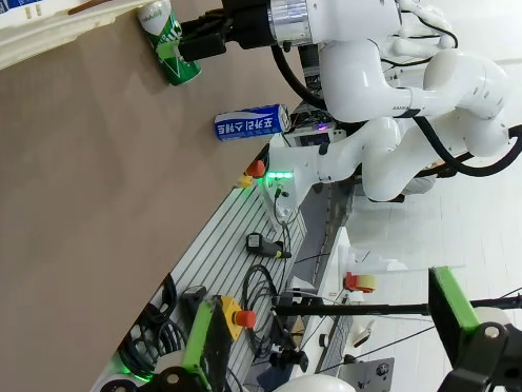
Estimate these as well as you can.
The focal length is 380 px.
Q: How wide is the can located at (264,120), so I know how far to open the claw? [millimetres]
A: 49 mm
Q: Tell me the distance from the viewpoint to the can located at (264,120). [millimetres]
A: 657 mm
